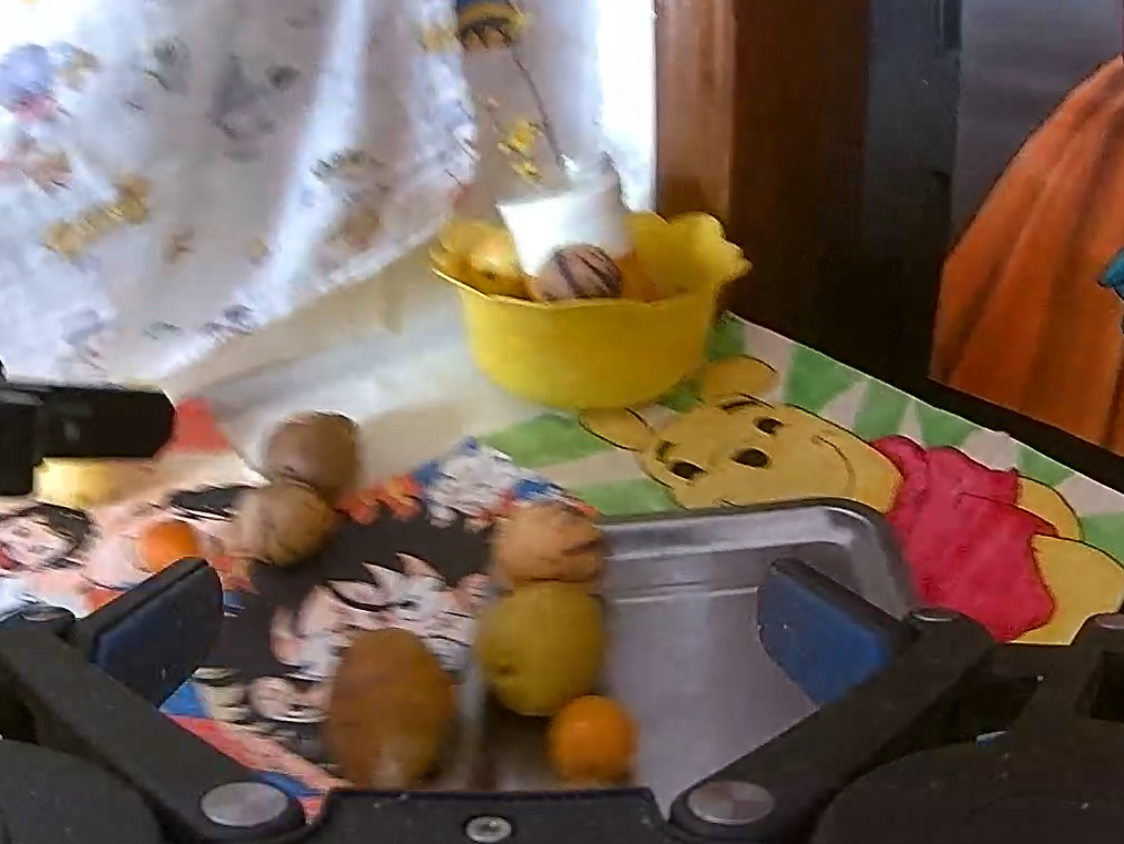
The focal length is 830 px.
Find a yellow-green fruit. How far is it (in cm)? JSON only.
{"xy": [538, 644], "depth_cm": 31.0}
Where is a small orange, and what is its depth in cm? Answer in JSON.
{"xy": [593, 734], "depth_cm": 28.6}
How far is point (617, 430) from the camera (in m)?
0.544
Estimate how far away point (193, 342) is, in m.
0.531
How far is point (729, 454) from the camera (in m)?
0.512
